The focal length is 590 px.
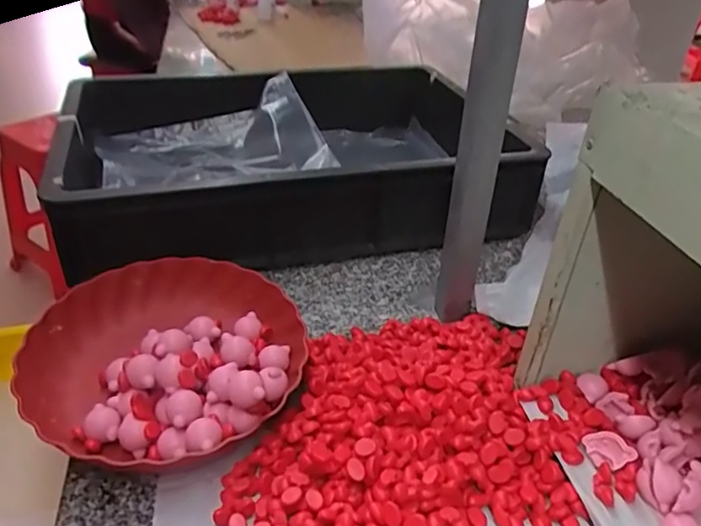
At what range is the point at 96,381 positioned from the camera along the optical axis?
1.817 feet

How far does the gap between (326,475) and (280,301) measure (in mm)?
200

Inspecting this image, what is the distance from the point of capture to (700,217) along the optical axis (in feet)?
1.068

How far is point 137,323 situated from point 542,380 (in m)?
0.402

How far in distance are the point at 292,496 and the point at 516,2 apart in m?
0.420

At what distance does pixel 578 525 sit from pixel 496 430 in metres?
0.089

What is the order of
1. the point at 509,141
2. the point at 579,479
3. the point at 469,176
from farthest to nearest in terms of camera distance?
the point at 509,141, the point at 469,176, the point at 579,479

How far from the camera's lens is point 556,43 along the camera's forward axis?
1.355 metres

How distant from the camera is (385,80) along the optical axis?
1067 millimetres

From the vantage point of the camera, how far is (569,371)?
1.748ft

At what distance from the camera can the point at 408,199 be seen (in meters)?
0.694

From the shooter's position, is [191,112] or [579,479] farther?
[191,112]

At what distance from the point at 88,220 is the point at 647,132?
516mm

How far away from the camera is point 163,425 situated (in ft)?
1.584

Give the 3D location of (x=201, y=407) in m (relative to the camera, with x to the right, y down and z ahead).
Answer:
(-0.122, 0.119, 0.483)

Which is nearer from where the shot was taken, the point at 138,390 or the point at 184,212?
the point at 138,390

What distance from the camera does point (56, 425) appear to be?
0.489 metres

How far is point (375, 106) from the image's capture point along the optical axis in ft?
3.473

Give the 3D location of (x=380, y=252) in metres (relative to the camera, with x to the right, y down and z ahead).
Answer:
(0.038, -0.014, 0.742)

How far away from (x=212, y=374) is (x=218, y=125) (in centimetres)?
60.3

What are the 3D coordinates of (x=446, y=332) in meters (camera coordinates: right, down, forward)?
(0.097, 0.070, 0.590)

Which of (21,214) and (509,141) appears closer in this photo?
(509,141)

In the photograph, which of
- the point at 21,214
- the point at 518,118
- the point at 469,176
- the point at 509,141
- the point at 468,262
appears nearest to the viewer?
the point at 469,176
